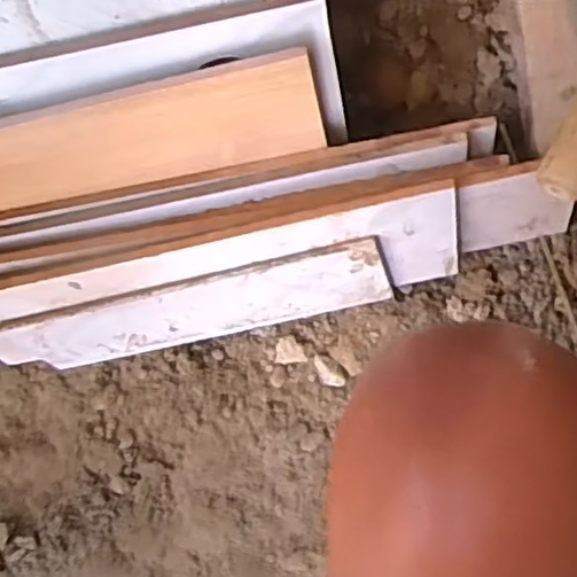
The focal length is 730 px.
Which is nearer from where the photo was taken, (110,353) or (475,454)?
(475,454)

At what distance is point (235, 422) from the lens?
0.640 metres

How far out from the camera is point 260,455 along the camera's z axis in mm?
638

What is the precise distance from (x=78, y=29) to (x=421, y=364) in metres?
0.292

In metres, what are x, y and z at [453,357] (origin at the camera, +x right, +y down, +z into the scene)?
(0.059, 0.024, 0.261)

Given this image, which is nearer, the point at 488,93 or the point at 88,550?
the point at 488,93

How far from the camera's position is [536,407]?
0.245 m

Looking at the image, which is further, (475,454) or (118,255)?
(118,255)

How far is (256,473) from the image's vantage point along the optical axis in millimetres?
639

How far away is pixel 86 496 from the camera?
0.660 meters

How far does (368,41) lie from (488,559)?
0.457 m

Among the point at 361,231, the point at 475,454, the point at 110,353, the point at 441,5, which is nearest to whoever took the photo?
the point at 475,454

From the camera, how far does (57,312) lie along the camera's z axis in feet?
1.880

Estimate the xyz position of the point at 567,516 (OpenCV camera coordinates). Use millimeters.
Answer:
(92, 75, 242)

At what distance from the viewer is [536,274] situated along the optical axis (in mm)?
593

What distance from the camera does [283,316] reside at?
597 millimetres

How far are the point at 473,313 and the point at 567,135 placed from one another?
0.186m

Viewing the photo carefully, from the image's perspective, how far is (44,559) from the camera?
0.660 metres

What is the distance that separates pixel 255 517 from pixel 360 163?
1.066 feet

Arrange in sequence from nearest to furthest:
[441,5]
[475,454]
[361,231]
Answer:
[475,454] → [361,231] → [441,5]

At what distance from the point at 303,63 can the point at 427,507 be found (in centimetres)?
27.6

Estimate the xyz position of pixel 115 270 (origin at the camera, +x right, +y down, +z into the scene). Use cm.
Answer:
(-12.7, -1.3, 53.8)

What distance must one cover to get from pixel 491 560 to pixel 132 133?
34.2cm
